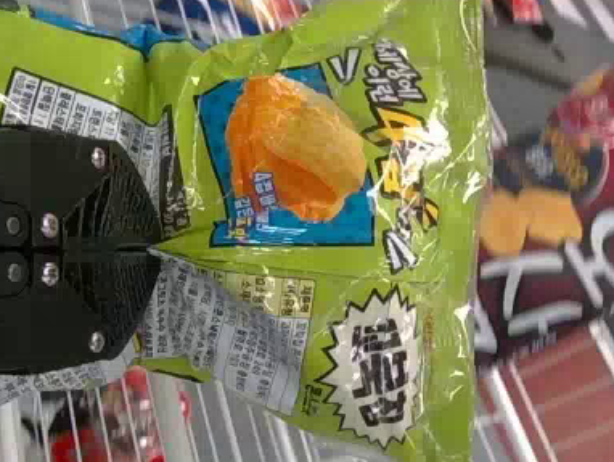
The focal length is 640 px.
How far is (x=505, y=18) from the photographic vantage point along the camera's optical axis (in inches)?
57.89

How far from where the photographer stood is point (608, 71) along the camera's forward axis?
39.4 centimetres

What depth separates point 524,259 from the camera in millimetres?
358

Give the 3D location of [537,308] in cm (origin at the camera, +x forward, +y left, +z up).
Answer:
(35.3, -13.3, -4.5)

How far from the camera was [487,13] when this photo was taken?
1.351 meters

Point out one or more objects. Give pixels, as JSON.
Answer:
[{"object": "green bag", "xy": [413, 169]}]

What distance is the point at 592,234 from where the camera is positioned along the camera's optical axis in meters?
0.351

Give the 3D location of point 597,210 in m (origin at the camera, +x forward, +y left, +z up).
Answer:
(0.354, -0.169, 0.012)

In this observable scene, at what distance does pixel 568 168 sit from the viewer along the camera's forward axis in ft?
1.203

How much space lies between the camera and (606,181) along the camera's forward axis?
357mm

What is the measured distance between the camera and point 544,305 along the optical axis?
1.154ft
